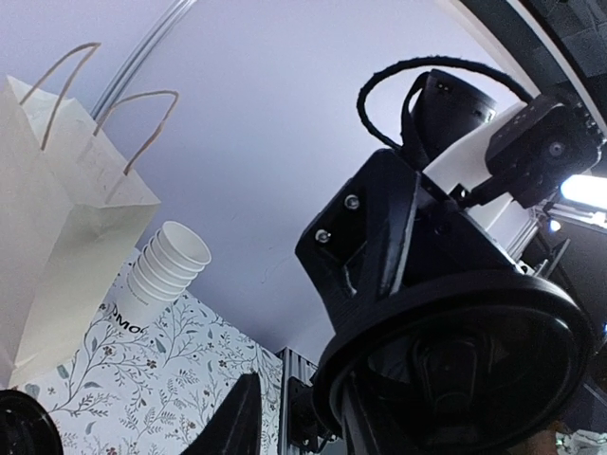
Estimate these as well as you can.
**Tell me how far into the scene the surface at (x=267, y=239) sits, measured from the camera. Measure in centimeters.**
The surface at (x=267, y=239) has a depth from the camera of 74.1 cm.

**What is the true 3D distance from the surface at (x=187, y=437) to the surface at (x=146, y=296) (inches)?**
Taking depth into account, the surface at (x=187, y=437) and the surface at (x=146, y=296) are 8.4 in apart.

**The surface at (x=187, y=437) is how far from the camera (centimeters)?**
Along the camera's viewing axis, the surface at (x=187, y=437) is 36.7 cm out.

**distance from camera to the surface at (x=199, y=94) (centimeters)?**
Along the camera's viewing axis, the surface at (x=199, y=94) is 67.0 cm out.

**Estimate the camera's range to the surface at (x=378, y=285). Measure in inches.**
Along the camera's viewing axis, the surface at (x=378, y=285) is 3.5 in out.

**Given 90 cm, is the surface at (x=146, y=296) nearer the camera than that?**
yes

